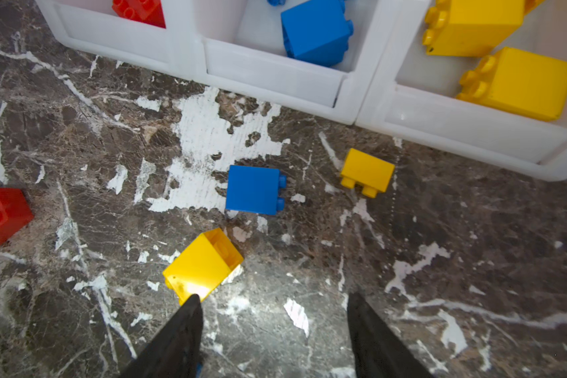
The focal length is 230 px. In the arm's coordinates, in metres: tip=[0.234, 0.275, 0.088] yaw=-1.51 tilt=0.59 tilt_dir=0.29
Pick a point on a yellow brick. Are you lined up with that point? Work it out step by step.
Yellow brick: pixel (518, 82)
Going straight down, the gripper lands at: (286, 260)
Error right in the picture: about 0.139 m
Error up in the picture: about 0.107 m
Picture right, in the arm's axes = (cos(yaw), sin(yaw)) = (cos(-1.51), sin(-1.51)) = (0.061, -0.998)
Picture up, in the arm's axes = (-sin(yaw), cos(yaw)) = (0.998, 0.061)
Move = error right * picture right + error up * picture up = 0.139 * (0.061, -0.998) + 0.107 * (0.998, 0.061) = (0.115, -0.132) m
Target = tip + move = (0.234, 0.275) + (0.115, -0.132) = (0.349, 0.143) m
Distance to move = sqrt(0.115^2 + (-0.132)^2) = 0.175 m
Lined up (within 0.02 m)? 0.175 >= 0.02, so no
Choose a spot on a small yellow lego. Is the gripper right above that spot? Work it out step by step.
Small yellow lego: pixel (209, 258)
Going straight down, the gripper lands at: (286, 260)
Error right in the picture: about -0.049 m
Error up in the picture: about 0.007 m
Picture right, in the arm's axes = (cos(yaw), sin(yaw)) = (cos(-1.51), sin(-1.51)) = (0.061, -0.998)
Picture up, in the arm's axes = (-sin(yaw), cos(yaw)) = (0.998, 0.061)
Move = error right * picture right + error up * picture up = -0.049 * (0.061, -0.998) + 0.007 * (0.998, 0.061) = (0.004, 0.049) m
Target = tip + move = (0.234, 0.275) + (0.004, 0.049) = (0.238, 0.324) m
Distance to move = sqrt(0.004^2 + 0.049^2) = 0.049 m
Lined up (within 0.02 m)? 0.049 >= 0.02, so no
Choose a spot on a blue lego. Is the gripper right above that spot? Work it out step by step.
Blue lego: pixel (254, 187)
Going straight down, the gripper lands at: (286, 260)
Error right in the picture: about -0.022 m
Error up in the picture: about 0.051 m
Picture right, in the arm's axes = (cos(yaw), sin(yaw)) = (cos(-1.51), sin(-1.51)) = (0.061, -0.998)
Picture up, in the arm's axes = (-sin(yaw), cos(yaw)) = (0.998, 0.061)
Move = error right * picture right + error up * picture up = -0.022 * (0.061, -0.998) + 0.051 * (0.998, 0.061) = (0.050, 0.025) m
Target = tip + move = (0.234, 0.275) + (0.050, 0.025) = (0.284, 0.300) m
Distance to move = sqrt(0.050^2 + 0.025^2) = 0.056 m
Lined up (within 0.02 m)? 0.056 >= 0.02, so no
